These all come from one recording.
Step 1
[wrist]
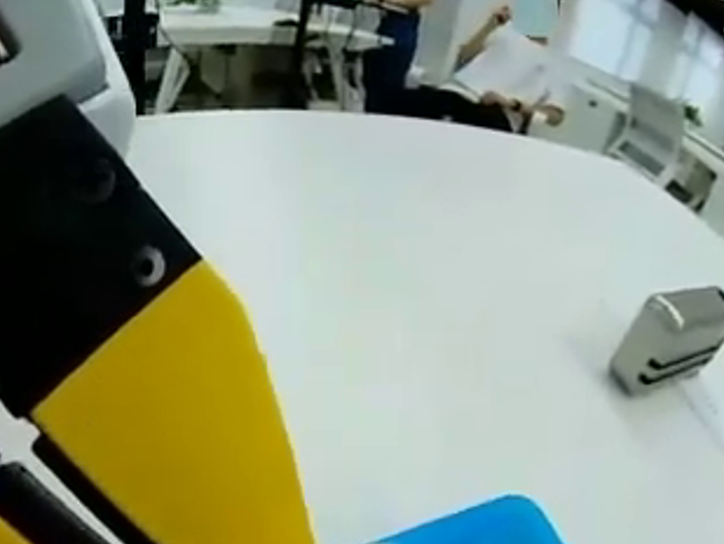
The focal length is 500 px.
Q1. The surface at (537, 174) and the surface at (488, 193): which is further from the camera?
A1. The surface at (537, 174)

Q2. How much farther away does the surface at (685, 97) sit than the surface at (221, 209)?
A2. 366 cm

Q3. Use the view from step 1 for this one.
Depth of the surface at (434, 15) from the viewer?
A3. 336 cm

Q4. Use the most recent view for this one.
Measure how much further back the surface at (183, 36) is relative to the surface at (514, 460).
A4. 161 cm

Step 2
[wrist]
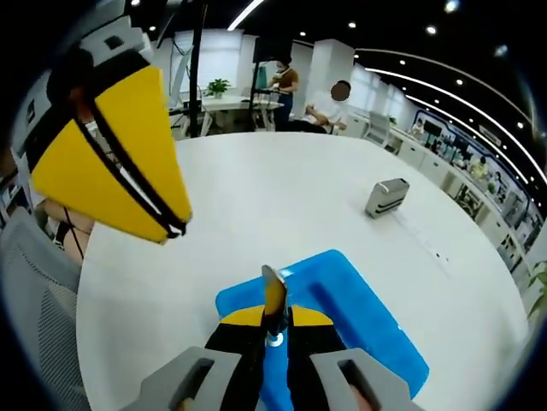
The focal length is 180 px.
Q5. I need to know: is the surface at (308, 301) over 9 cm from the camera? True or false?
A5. True

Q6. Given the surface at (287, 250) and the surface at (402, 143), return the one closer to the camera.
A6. The surface at (287, 250)

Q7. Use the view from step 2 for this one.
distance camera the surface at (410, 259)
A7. 24 cm

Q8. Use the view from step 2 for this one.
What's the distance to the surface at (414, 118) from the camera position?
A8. 368 cm

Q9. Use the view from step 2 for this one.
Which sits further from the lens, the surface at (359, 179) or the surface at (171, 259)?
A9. The surface at (359, 179)

